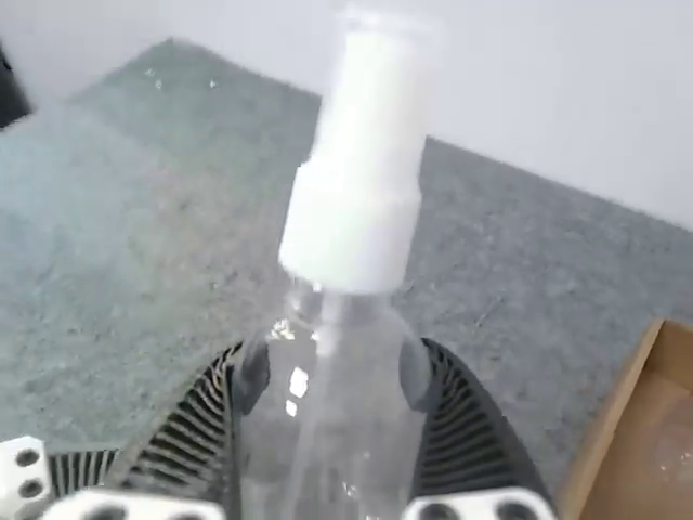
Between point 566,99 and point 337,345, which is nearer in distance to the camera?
point 337,345

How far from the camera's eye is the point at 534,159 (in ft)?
1.390

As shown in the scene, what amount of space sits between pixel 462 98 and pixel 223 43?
0.919ft

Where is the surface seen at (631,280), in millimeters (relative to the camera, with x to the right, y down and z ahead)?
(199, 14, 355)

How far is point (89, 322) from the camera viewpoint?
1.135 feet

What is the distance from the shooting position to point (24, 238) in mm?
395

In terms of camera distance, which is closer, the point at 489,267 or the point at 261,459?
the point at 261,459

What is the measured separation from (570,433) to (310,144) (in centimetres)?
31.7

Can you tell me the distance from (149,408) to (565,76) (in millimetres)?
376

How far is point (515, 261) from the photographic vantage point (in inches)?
14.47

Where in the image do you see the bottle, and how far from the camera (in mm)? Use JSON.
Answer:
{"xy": [326, 379], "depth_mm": 104}

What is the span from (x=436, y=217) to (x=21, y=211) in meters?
0.350

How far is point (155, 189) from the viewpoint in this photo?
425 millimetres

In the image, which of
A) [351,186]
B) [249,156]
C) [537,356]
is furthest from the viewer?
[249,156]

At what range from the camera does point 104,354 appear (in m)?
0.331

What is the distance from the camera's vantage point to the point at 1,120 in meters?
0.747

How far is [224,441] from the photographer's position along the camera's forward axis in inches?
3.63

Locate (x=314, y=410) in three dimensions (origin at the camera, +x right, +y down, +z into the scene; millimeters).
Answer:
(-9, 32, 105)
